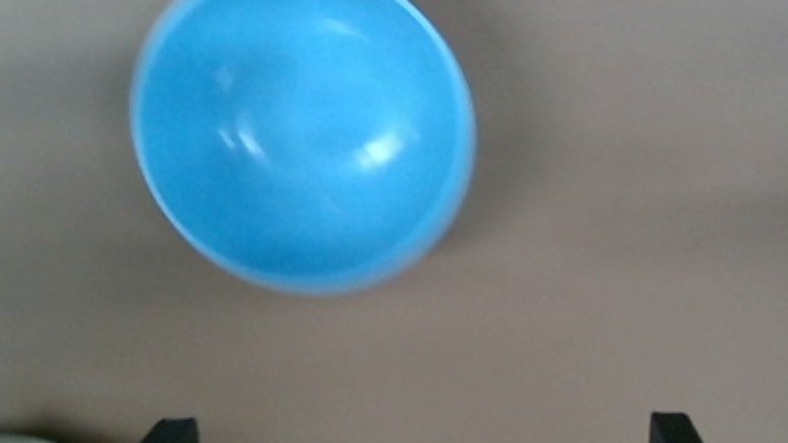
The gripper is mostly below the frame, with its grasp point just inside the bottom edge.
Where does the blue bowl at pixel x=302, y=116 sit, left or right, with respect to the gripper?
left

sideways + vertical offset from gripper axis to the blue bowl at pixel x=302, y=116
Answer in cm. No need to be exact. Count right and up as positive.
(-7, 6)

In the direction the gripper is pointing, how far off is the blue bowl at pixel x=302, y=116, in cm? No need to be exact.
18

